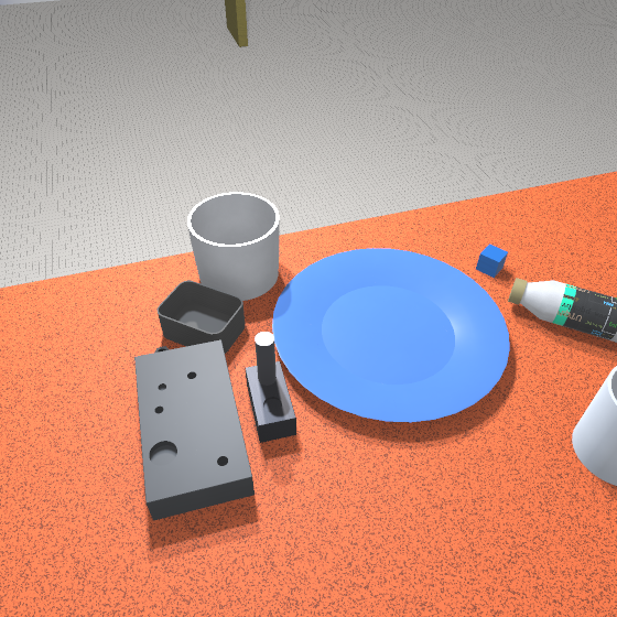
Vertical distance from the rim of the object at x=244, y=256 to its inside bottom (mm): 86
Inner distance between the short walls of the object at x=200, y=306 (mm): 81
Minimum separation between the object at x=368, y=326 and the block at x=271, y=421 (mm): 6
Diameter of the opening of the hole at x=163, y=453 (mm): 25
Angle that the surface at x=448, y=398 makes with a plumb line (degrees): 75
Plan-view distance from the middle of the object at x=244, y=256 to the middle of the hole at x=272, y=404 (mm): 230
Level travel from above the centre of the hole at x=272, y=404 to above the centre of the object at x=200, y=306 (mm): 153
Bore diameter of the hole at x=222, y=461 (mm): 10
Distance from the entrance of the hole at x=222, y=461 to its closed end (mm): 13
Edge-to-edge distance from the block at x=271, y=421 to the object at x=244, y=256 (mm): 126
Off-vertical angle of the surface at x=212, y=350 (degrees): 90
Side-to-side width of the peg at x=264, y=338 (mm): 18
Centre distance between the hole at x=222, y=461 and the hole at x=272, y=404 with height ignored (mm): 75
